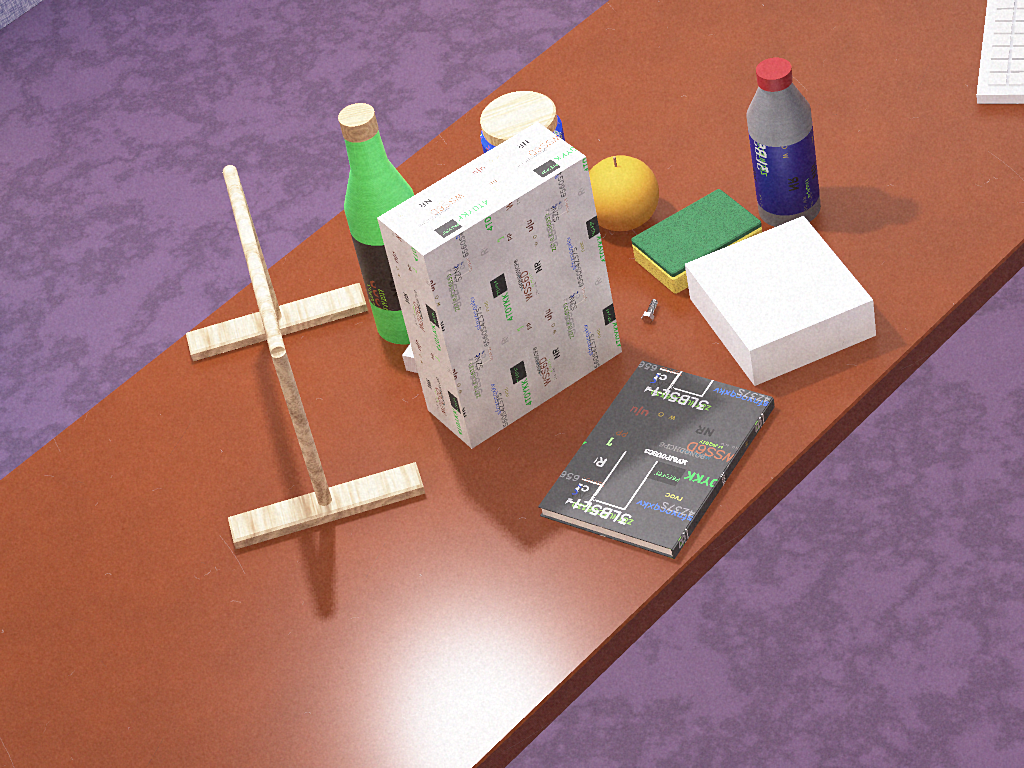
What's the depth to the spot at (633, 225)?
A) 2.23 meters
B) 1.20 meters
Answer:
A) 2.23 meters
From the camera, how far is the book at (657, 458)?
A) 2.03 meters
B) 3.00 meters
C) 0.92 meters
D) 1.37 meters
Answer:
A) 2.03 meters
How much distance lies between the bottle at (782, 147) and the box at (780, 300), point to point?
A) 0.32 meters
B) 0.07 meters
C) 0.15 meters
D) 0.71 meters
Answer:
C) 0.15 meters
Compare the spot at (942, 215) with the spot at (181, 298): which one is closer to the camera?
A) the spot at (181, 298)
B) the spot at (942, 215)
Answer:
B) the spot at (942, 215)
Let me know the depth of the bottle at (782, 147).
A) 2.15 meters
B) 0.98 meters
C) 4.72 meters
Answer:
A) 2.15 meters
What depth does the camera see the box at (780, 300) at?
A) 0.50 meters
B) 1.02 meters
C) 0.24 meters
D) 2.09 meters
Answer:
D) 2.09 meters
